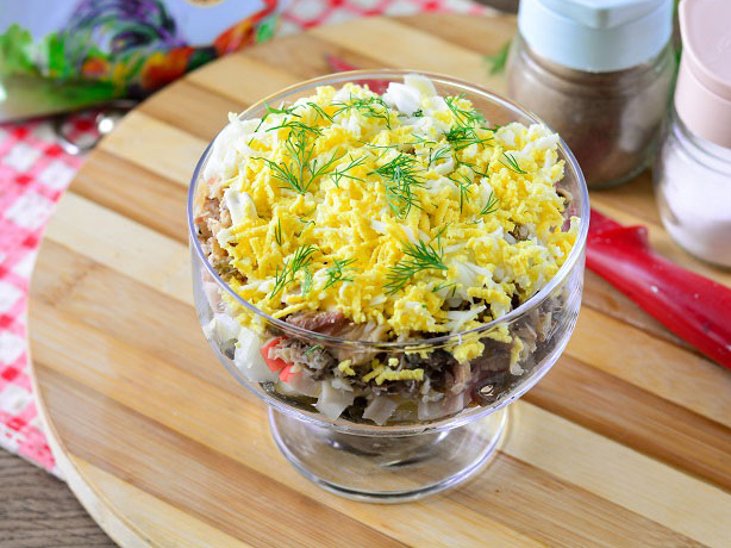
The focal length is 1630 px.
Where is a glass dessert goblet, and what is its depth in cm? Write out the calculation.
Pixel: (395, 421)
Endpoints: (274, 438), (588, 217)
Size in the image = sqrt((588 - 274)^2 + (438 - 217)^2) = 384 px
True size: about 10.1 cm
Depth = focal length * true size / size in the image = 1630 * 10.1 / 384 = 42.9 cm
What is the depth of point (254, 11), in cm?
61.3
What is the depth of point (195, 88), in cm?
57.4
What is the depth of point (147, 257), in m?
0.520
